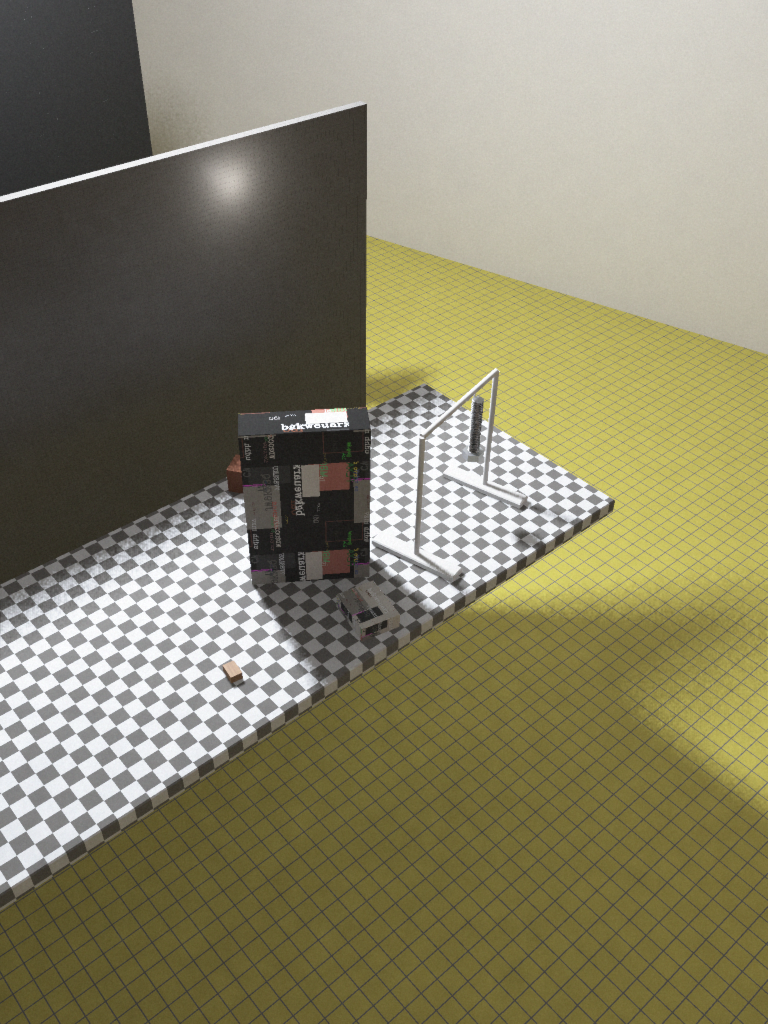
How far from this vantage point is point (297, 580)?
160.5cm

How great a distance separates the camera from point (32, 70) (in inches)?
89.23

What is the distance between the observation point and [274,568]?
5.191 ft

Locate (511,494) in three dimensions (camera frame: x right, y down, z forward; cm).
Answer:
(22.7, -3.1, 176.8)

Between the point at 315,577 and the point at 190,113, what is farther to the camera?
the point at 190,113

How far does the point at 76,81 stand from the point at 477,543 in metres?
1.537

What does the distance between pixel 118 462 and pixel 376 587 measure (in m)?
0.630

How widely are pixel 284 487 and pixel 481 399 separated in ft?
1.170

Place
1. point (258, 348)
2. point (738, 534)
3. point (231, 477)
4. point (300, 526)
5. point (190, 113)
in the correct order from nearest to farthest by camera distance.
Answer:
point (300, 526)
point (231, 477)
point (258, 348)
point (738, 534)
point (190, 113)

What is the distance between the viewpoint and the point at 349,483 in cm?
148.8

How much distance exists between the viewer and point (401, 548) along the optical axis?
165.4cm

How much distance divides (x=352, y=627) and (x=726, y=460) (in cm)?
214.4

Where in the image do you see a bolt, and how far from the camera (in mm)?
(475, 432), 1627 mm

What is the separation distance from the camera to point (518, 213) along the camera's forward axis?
4071mm

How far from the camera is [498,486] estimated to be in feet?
5.857

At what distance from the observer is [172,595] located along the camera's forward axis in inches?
62.16

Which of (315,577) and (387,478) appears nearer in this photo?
(315,577)

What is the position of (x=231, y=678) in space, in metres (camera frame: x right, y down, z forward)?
(-0.220, 0.241, 1.437)
